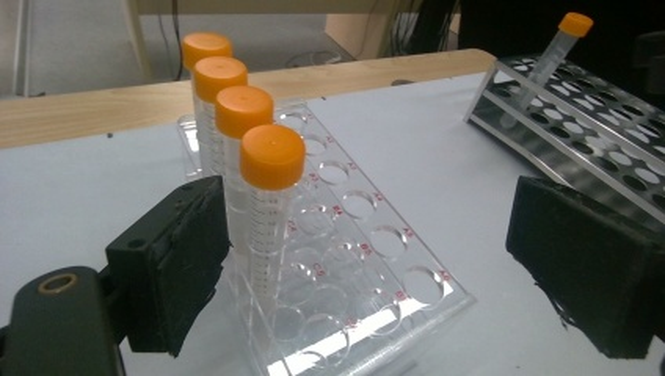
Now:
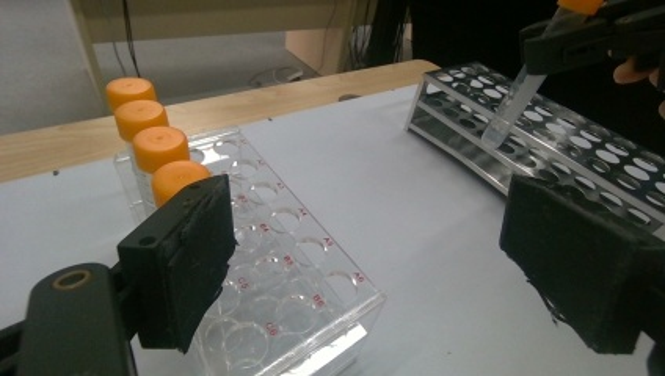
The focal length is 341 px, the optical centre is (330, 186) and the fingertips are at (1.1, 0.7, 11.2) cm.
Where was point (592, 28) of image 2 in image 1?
out of view
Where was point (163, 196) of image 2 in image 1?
[254, 163]
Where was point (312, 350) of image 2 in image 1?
[397, 353]
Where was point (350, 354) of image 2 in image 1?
[409, 356]
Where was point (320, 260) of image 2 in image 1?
[399, 253]
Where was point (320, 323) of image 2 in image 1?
[408, 324]
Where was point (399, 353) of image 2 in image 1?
[464, 360]
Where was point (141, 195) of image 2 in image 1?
[203, 163]
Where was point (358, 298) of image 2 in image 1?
[446, 299]
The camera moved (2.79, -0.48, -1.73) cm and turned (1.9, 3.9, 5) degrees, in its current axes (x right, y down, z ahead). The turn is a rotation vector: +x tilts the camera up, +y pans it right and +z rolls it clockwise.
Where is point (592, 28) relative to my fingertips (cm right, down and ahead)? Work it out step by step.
Same point in image 1: out of view, so can't triangulate
Estimated depth: about 18.9 cm
Right of the camera: about 14.7 cm
Down from the camera: about -8.9 cm
Offset = (right, down, depth) - fingertips = (14.7, -8.9, 18.9) - (1.1, 0.7, 11.2) = (13.6, -9.6, 7.7) cm
Would the fingertips close on that exact spot? no
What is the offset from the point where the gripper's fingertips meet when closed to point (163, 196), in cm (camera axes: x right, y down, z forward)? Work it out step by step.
Same point in image 1: (254, 163)
Lens distortion: small
With the camera's turn undone = (254, 163) rotated by (-1.9, -3.9, -5) degrees = (228, 182)
Shift in x = 228 - 163 = 65 px
Pixels from centre = 228 - 330 = -102 px
Depth = (focal length * move right - pixels from centre * move ahead) / shift = (341 * 2.79 - (-102) * (-1.73)) / 65 = (951.39 - 176.46) / 65 = 774.93 / 65 = 11.9 cm
Right of the camera = (x - centre x) * depth / focal length = (163 - 330) * 11.9 / 341 = -5.8 cm
Down from the camera = (y - centre y) * depth / focal length = (196 - 186) * 11.9 / 341 = 0.3 cm
Offset = (right, down, depth) - fingertips = (-5.8, 0.3, 11.9) - (1.1, 0.7, 11.2) = (-6.9, -0.4, 0.7) cm
Would the fingertips close on that exact spot? no
